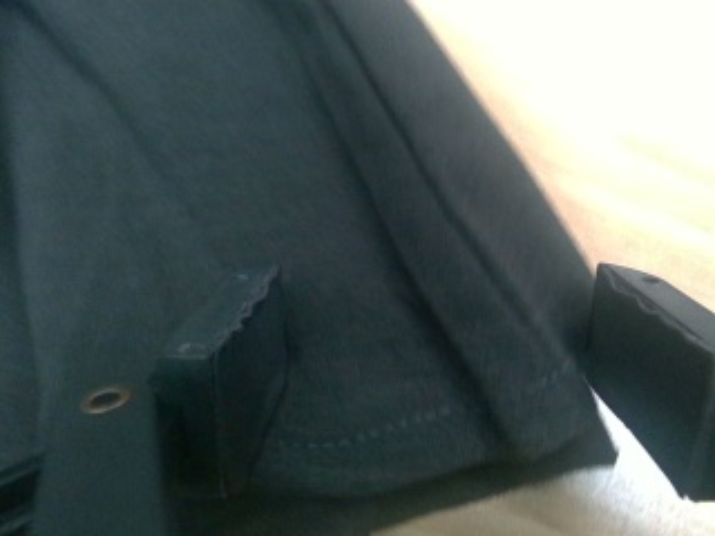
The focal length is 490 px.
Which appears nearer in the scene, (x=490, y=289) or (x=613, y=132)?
(x=490, y=289)

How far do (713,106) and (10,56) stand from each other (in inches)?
8.33

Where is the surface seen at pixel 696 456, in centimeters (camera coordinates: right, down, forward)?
(4.7, 2.6, 6.4)

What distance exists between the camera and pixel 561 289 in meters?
0.097

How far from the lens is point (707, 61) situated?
143mm

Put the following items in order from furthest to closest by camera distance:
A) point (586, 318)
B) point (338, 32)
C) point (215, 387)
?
point (338, 32)
point (586, 318)
point (215, 387)

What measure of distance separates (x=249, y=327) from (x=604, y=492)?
0.074m

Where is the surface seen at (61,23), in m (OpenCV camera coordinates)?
(-0.091, -0.076, 0.156)

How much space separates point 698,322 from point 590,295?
27 millimetres

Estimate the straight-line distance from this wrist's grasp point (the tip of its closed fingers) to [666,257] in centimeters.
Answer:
6.6

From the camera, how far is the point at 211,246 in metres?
0.113

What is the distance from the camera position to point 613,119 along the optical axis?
0.138 metres

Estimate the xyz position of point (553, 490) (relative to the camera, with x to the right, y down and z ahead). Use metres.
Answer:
(0.037, 0.042, 0.087)

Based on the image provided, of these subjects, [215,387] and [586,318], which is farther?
[586,318]

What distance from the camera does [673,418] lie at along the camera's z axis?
68mm

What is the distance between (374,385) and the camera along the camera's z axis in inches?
3.76

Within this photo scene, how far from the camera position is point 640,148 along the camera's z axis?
5.27 inches

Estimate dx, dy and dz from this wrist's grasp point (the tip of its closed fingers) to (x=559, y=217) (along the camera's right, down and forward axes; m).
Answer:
(0.033, -0.021, 0.006)

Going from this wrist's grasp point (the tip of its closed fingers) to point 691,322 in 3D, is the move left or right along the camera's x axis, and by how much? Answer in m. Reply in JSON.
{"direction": "right", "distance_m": 0.033}

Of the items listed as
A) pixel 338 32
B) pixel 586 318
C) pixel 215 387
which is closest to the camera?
pixel 215 387

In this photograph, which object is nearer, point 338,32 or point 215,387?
point 215,387

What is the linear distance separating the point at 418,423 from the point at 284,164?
71 mm

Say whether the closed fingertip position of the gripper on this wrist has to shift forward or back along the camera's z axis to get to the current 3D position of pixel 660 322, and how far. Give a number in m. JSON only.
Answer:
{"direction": "back", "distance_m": 0.039}

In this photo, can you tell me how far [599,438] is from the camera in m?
0.088

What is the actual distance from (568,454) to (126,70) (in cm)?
15.1

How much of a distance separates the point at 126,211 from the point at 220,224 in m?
0.022

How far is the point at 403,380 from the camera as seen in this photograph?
95mm
